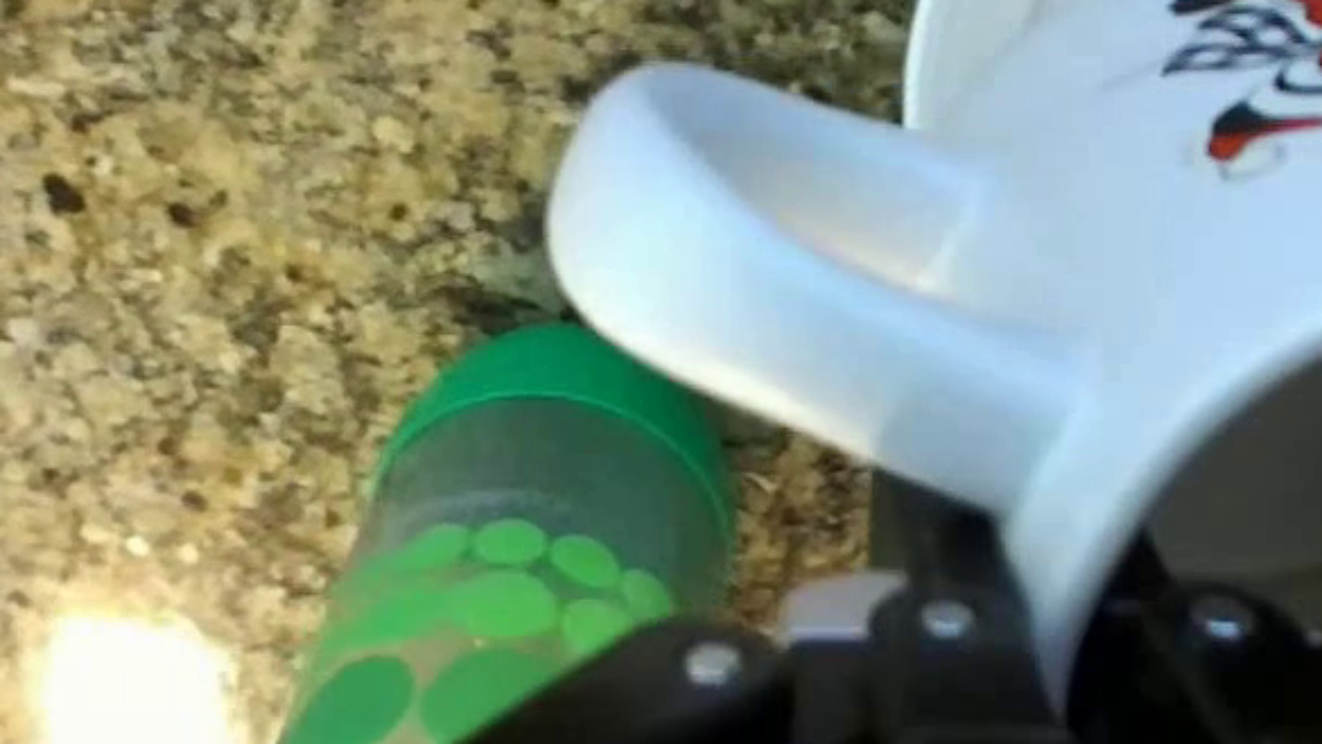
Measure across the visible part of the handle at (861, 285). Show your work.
Real span ≈ 5.3 cm
Edge pixels: (565, 159), (1074, 376)
Span in pixels = sqrt((1074 - 565)^2 + (376 - 159)^2) = 553 px
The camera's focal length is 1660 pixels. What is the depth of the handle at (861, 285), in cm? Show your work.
Depth = focal length * real span / span in pixels = 1660 * 5.3 / 553 = 15.9 cm
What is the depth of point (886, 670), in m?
0.120
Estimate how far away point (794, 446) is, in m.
0.426
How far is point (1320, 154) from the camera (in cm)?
14.4
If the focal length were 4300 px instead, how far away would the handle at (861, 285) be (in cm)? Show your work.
Depth = focal length * real span / span in pixels = 4300 * 5.3 / 553 = 41.2 cm
